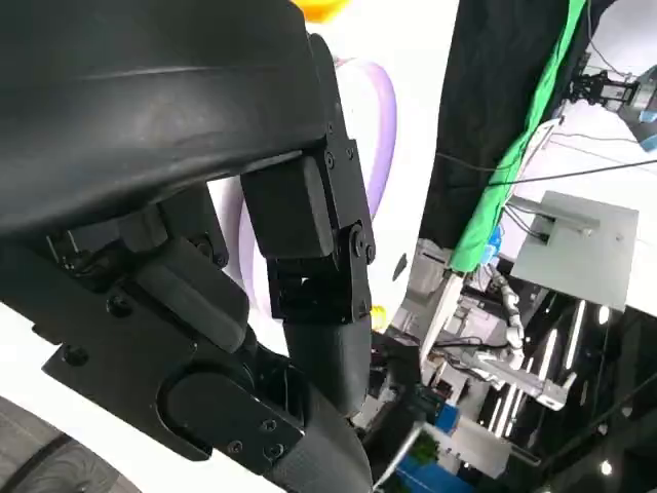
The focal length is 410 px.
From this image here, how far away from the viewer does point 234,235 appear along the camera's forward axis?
0.230 metres
